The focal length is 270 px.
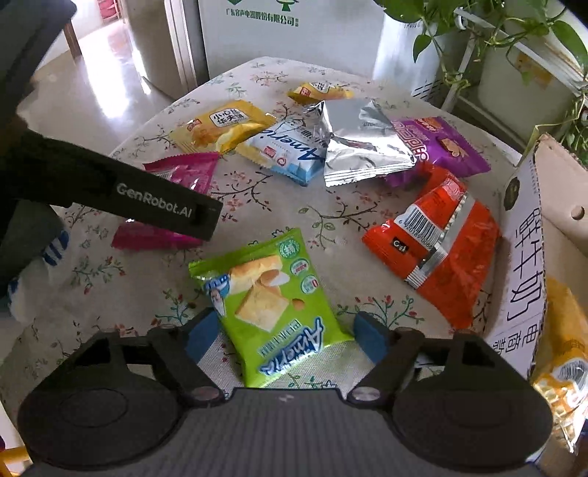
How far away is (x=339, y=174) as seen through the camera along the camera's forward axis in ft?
0.605

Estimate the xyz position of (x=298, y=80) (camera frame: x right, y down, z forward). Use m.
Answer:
(0.017, -0.225, 0.310)

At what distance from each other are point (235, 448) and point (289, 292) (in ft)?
0.351

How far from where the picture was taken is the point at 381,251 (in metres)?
0.166

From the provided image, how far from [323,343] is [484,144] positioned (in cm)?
33.7

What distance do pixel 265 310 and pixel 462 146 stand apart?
229 mm

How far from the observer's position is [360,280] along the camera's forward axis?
6.69 inches

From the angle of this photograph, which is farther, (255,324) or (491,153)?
(491,153)

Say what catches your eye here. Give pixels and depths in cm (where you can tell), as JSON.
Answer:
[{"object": "pink pack", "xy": [183, 172], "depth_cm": 19.6}, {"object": "yellow bag", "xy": [563, 351]}, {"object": "orange-red pack", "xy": [436, 246], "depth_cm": 15.2}, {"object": "green Americ pack", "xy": [272, 308], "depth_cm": 14.1}, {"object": "cardboard box", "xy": [524, 257]}]

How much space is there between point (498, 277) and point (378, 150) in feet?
0.440

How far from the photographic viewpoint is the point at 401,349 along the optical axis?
0.077m

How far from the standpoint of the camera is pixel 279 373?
0.132m

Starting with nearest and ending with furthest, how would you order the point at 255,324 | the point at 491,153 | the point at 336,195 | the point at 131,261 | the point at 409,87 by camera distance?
1. the point at 255,324
2. the point at 131,261
3. the point at 336,195
4. the point at 491,153
5. the point at 409,87

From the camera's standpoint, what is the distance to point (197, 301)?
0.162 metres

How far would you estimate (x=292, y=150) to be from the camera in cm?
19.9

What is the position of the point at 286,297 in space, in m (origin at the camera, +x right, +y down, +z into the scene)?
(0.000, 0.025, 0.144)

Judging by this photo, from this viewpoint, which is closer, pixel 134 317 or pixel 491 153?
pixel 134 317

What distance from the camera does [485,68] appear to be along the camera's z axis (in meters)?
0.359
